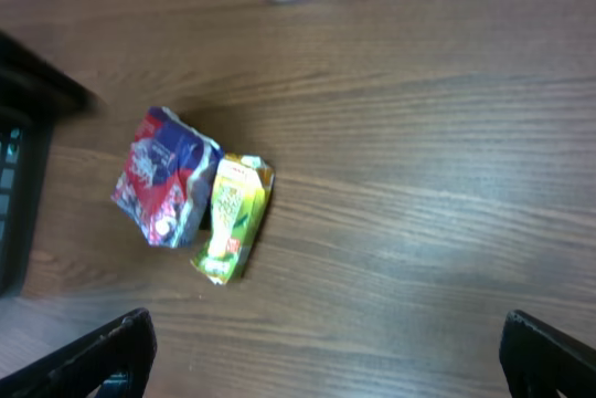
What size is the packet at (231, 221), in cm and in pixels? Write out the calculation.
Actual span ≈ 14.0 cm
Edge pixels: (215, 282), (250, 156)
Apparent span = √((250 − 215)² + (282 − 156)²) = 131 px
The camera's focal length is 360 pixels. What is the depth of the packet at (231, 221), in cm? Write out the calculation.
Depth = focal length × actual span / apparent span = 360 × 14.0 / 131 = 38.5 cm
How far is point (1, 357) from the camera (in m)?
0.544
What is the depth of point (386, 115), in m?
0.377
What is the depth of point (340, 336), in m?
0.367
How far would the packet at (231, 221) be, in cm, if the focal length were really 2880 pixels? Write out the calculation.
Depth = focal length × actual span / apparent span = 2880 × 14.0 / 131 = 307.8 cm
